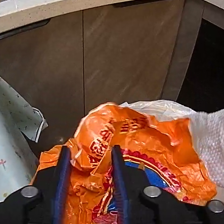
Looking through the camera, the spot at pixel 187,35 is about 87.2 cm away.
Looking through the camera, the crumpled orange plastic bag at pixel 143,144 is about 13.2 cm away.
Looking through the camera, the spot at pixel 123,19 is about 64.1 cm away.
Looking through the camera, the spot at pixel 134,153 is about 12.5 cm away.
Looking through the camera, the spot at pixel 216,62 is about 82.5 cm away.
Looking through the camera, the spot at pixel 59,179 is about 8.7 cm away.
